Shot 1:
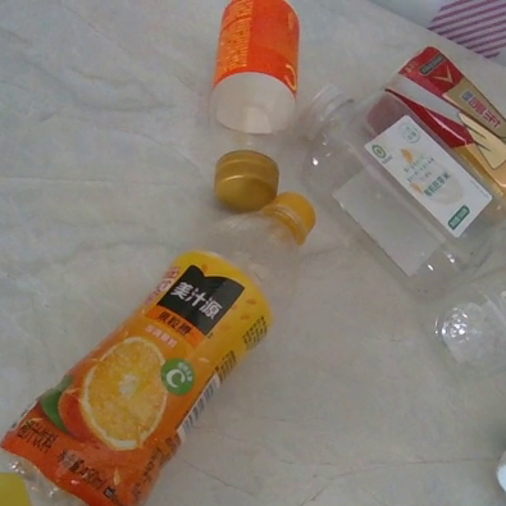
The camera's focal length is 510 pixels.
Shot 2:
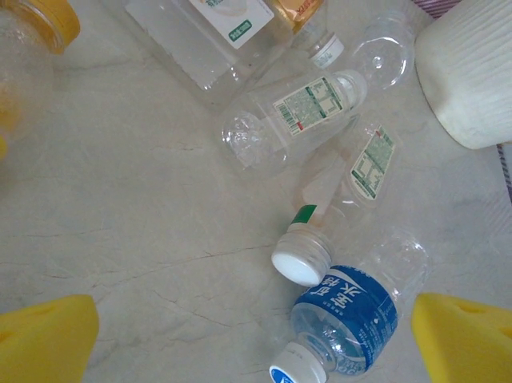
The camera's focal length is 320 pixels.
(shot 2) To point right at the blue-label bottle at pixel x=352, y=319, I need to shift 63 mm right and 85 mm down.
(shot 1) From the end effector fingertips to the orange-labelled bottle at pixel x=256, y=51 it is 305 mm.
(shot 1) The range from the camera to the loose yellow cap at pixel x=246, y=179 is 301 mm.
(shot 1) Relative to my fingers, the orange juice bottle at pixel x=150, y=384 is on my left.
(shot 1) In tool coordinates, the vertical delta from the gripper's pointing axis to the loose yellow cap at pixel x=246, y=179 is 10 mm up.
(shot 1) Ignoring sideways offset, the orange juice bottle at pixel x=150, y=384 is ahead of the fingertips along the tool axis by 106 mm.
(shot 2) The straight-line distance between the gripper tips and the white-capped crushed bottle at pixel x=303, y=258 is 122 mm.
